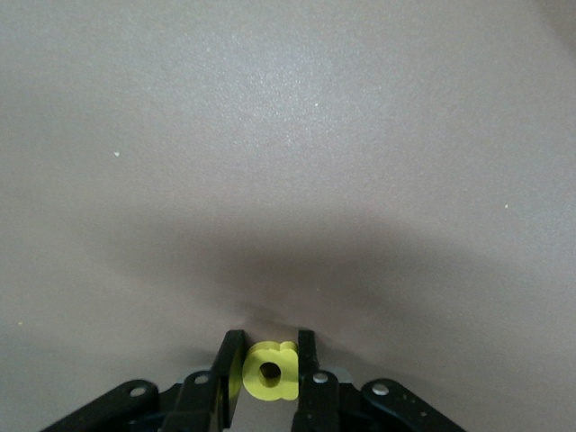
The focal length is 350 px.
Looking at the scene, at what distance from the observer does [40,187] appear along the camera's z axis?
0.149 m

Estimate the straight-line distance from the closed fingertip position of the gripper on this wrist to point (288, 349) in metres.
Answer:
0.019

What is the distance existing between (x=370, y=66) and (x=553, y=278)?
0.119 meters

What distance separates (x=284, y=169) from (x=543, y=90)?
10.8 centimetres

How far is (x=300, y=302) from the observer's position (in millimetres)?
153

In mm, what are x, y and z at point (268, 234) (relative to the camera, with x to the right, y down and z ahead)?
(-9, 6, 149)

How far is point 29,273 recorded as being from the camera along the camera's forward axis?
0.505 ft

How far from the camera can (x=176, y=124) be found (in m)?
0.144

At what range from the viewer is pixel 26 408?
162 mm

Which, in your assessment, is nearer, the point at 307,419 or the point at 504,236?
the point at 307,419

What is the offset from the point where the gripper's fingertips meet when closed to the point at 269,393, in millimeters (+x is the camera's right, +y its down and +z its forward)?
(1, 13, -15)

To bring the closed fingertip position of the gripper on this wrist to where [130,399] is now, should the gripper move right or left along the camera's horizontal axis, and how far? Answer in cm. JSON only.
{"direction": "left", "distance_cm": 3.8}

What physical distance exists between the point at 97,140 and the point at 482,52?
6.34 inches

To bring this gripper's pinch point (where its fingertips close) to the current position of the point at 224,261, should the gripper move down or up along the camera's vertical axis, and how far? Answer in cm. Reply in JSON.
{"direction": "up", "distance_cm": 4.4}

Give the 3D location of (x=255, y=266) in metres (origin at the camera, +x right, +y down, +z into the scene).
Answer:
(-0.015, 0.020, 0.151)

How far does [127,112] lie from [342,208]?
0.098 m

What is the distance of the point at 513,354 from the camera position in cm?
15.3

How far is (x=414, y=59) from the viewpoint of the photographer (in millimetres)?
138

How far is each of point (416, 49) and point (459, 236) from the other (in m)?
0.078

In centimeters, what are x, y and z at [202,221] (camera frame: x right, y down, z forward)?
(-3.8, 0.1, 14.9)

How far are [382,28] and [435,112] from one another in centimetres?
4.0

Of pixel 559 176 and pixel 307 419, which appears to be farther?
pixel 559 176

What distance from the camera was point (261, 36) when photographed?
139 mm

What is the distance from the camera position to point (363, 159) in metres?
0.144
